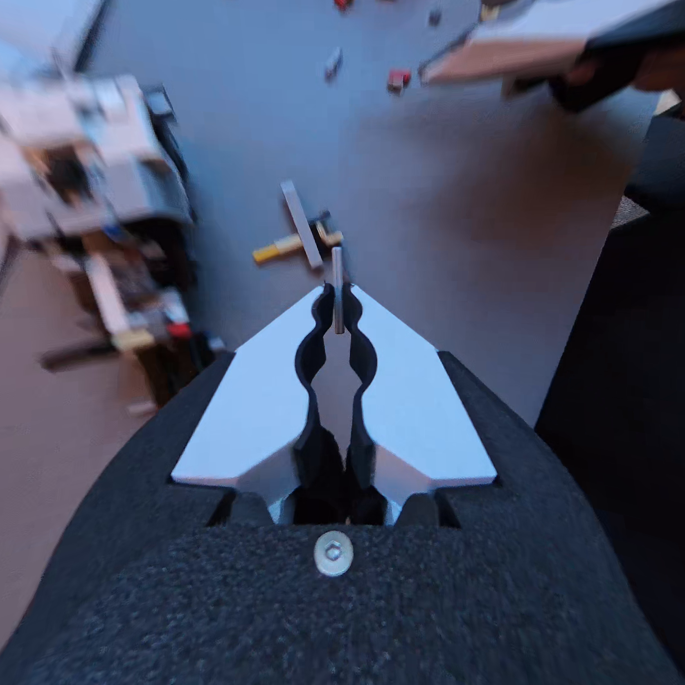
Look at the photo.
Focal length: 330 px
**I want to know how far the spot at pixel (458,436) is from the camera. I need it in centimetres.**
~7.4 centimeters

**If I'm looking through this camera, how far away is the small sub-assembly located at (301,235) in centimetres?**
~20.3 centimeters

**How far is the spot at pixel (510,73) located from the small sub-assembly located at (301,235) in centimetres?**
~12.9 centimeters

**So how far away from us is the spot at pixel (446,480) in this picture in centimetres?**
~6.6 centimeters

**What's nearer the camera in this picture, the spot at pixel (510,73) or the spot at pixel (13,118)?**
the spot at pixel (13,118)

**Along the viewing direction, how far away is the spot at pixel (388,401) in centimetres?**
~8.2 centimeters

